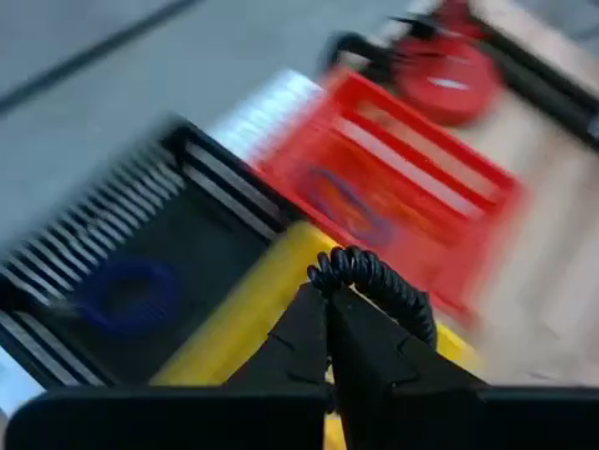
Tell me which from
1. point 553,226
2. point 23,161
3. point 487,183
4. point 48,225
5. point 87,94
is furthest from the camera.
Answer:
point 87,94

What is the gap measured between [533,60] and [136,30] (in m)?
1.552

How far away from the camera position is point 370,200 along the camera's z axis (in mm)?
305

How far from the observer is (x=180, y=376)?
191 millimetres

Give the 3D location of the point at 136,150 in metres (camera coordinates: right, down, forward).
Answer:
(-0.098, -0.044, 0.239)

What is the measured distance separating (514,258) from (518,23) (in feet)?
1.364

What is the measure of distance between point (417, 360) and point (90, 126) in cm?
160.1

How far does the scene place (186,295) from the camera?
26.0cm

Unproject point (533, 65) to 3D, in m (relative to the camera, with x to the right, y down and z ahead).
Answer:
(0.345, -0.235, 0.602)

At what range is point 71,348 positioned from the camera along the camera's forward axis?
23.0cm

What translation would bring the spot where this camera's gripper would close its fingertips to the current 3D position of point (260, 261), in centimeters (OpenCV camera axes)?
(-3.4, 0.5, 16.4)

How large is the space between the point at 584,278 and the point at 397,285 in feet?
1.594

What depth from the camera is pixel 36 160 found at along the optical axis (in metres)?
1.335

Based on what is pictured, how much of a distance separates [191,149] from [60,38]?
1.718 meters

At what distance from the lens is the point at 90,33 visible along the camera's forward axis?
63.05 inches

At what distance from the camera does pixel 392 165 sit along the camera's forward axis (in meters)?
0.314

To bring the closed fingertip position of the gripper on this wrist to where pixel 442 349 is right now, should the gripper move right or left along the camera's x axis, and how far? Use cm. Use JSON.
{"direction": "right", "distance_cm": 7.1}

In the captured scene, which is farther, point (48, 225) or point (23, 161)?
point (23, 161)

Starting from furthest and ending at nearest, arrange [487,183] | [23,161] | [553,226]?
[23,161] → [553,226] → [487,183]

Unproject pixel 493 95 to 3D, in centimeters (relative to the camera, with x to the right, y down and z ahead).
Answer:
(25.9, -17.2, 54.5)

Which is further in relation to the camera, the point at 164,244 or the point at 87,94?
the point at 87,94

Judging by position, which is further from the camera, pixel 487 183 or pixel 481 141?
pixel 481 141

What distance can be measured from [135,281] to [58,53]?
5.527 ft

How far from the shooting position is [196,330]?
0.823ft

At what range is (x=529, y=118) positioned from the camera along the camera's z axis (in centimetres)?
57.5

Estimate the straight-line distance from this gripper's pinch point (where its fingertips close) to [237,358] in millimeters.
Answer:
122

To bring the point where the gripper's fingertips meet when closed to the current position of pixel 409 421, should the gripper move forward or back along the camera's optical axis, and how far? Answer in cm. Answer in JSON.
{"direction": "back", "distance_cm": 5.7}
